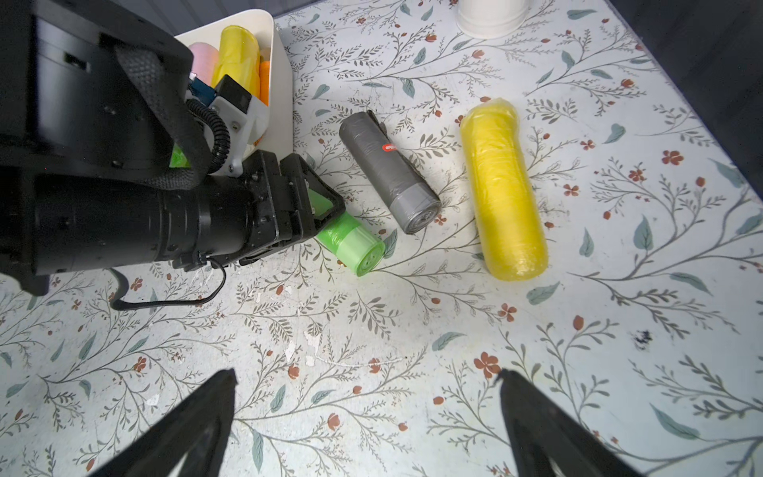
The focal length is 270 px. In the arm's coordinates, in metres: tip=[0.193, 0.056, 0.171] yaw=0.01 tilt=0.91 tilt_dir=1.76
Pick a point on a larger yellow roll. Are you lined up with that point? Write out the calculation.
Larger yellow roll: pixel (504, 194)
Going straight down, the gripper lands at: (411, 374)
Offset right in the picture: about 0.092 m
Offset up in the picture: about 0.136 m
Picture right, in the arm's axes = (cos(yaw), sin(yaw)) = (cos(0.01), sin(0.01)) = (1.000, 0.010)
Picture up, in the arm's axes = (-sin(yaw), cos(yaw)) = (-0.010, 1.000)
Move = offset right * picture right + offset up * picture up = 0.092 * (1.000, 0.010) + 0.136 * (-0.010, 1.000) = (0.091, 0.137) m
New position = tip + move = (0.193, 0.056) + (0.091, 0.137) = (0.284, 0.193) m
Distance to move = sqrt(0.091^2 + 0.137^2) = 0.164 m
Lined up (within 0.02 m)? 0.164 >= 0.02, so no
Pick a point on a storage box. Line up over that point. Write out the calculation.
Storage box: pixel (280, 103)
Going straight down, the gripper lands at: (411, 374)
Offset right in the picture: about -0.142 m
Offset up in the picture: about 0.282 m
Picture right, in the arm's axes = (cos(yaw), sin(yaw)) = (cos(0.01), sin(0.01)) = (1.000, 0.010)
Picture up, in the arm's axes = (-sin(yaw), cos(yaw)) = (-0.010, 1.000)
Move = offset right * picture right + offset up * picture up = -0.142 * (1.000, 0.010) + 0.282 * (-0.010, 1.000) = (-0.145, 0.281) m
New position = tip + move = (0.193, 0.056) + (-0.145, 0.281) = (0.048, 0.337) m
Distance to move = sqrt((-0.145)^2 + 0.281^2) = 0.316 m
Lined up before moving (within 0.02 m)? 0.316 >= 0.02, so no
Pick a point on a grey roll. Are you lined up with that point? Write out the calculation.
Grey roll: pixel (388, 173)
Going straight down, the gripper lands at: (411, 374)
Offset right in the picture: about -0.011 m
Offset up in the picture: about 0.176 m
Picture right, in the arm's axes = (cos(yaw), sin(yaw)) = (cos(0.01), sin(0.01)) = (1.000, 0.010)
Picture up, in the arm's axes = (-sin(yaw), cos(yaw)) = (-0.010, 1.000)
Move = offset right * picture right + offset up * picture up = -0.011 * (1.000, 0.010) + 0.176 * (-0.010, 1.000) = (-0.013, 0.176) m
New position = tip + move = (0.193, 0.056) + (-0.013, 0.176) = (0.180, 0.232) m
Distance to move = sqrt((-0.013)^2 + 0.176^2) = 0.176 m
Lined up (within 0.02 m)? 0.176 >= 0.02, so no
